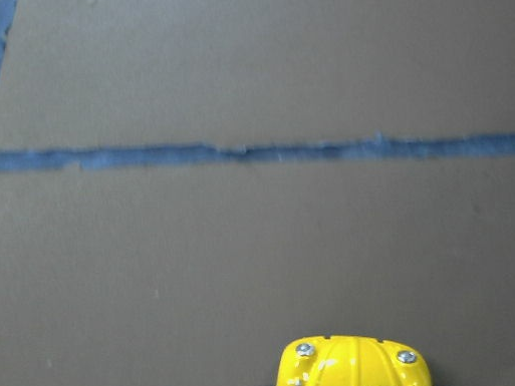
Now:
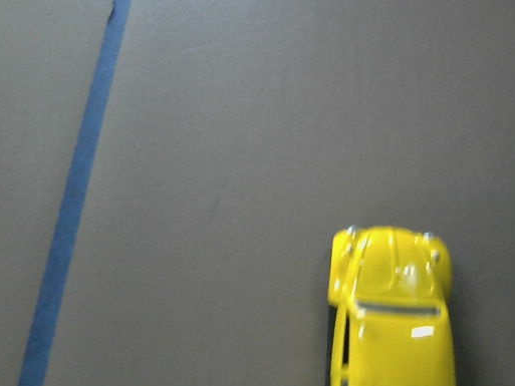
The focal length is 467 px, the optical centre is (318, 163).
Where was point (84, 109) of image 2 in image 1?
out of view
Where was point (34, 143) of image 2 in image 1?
out of view
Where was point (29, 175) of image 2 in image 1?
out of view
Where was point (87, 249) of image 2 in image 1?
out of view
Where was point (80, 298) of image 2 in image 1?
out of view
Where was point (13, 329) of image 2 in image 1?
out of view
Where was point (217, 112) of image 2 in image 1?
out of view
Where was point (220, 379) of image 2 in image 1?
out of view
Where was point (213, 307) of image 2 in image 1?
out of view
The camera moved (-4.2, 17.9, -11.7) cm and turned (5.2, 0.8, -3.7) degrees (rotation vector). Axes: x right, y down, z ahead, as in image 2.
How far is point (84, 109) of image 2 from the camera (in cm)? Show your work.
Same point in image 1: out of view, so can't triangulate
Depth by eye ≈ 23.7 cm
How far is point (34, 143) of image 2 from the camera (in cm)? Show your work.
Same point in image 1: out of view, so can't triangulate
Depth by eye ≈ 22.7 cm
